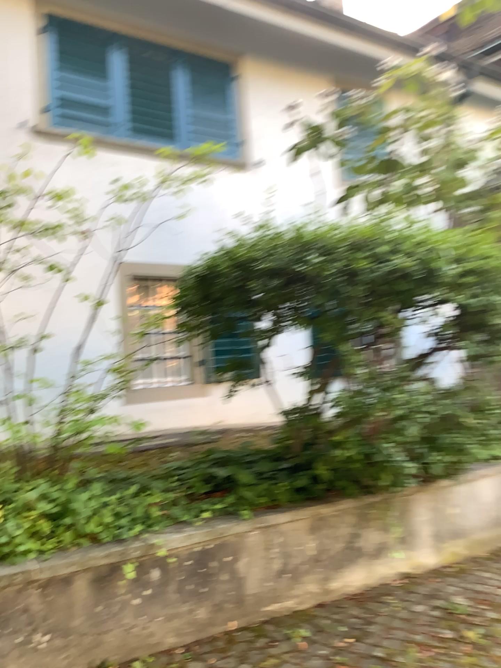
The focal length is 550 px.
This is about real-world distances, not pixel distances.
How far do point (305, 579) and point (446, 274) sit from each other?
1728 mm

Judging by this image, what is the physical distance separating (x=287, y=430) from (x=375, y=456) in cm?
56

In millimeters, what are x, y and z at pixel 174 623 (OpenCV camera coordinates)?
(-337, 1343, 2508)

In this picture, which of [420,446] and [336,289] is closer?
[336,289]

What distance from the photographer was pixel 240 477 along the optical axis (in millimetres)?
3123

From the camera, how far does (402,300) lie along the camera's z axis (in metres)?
2.67

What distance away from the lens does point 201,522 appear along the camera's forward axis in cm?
269

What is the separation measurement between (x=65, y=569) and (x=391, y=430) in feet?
5.46

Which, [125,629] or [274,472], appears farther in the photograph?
[274,472]

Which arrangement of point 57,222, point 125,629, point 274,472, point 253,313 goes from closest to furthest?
point 125,629 < point 57,222 < point 253,313 < point 274,472

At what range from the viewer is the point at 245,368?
11.4 ft

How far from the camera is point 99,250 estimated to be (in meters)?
3.08

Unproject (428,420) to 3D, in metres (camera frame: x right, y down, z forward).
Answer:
(0.94, 0.49, 2.92)

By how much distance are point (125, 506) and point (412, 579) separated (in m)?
1.72

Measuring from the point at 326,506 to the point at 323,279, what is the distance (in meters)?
1.30

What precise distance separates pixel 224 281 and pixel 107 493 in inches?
48.7

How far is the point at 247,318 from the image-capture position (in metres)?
2.90

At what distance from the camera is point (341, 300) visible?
2.56 meters

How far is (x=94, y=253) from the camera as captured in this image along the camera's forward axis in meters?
3.07

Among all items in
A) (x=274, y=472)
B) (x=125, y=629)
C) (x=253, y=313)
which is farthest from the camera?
(x=274, y=472)

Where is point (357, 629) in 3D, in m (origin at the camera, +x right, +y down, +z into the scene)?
(0.51, 1.42, 2.61)

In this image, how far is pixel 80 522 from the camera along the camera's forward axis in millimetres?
2477

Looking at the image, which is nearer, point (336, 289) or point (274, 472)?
point (336, 289)
